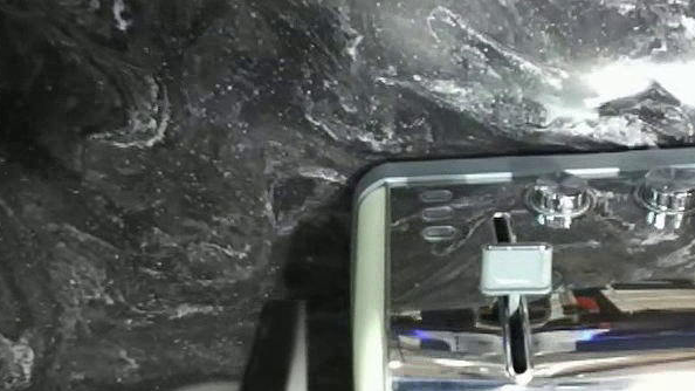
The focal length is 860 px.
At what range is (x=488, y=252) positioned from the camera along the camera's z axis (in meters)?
0.376

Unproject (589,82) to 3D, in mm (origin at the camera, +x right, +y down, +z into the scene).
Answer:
(132, -62, 469)

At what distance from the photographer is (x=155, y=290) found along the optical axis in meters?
0.545

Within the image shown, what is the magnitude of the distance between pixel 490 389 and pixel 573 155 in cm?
17.9

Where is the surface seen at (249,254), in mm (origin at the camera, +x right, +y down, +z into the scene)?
(-60, 37, 529)

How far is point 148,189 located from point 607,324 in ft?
0.902

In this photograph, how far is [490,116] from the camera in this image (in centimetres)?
48.1

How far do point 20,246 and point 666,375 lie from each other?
382 mm

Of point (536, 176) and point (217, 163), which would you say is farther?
point (217, 163)

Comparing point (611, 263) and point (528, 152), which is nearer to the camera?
point (611, 263)

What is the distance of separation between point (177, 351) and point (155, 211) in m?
0.108

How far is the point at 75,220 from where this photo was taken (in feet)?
1.716

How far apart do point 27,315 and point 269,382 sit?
0.478 meters

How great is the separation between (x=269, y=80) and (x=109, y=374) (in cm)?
24.4

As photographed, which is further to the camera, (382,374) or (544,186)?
(544,186)

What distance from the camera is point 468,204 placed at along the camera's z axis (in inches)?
17.55

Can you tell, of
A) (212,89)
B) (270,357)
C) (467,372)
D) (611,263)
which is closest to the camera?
(270,357)

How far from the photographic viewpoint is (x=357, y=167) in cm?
49.7

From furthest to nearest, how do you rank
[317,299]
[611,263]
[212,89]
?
1. [317,299]
2. [212,89]
3. [611,263]

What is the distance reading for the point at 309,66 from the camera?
0.469m

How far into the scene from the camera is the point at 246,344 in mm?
564

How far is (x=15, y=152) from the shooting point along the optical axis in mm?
502

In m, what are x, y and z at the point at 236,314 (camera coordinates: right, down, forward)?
(-0.071, 0.077, 0.552)
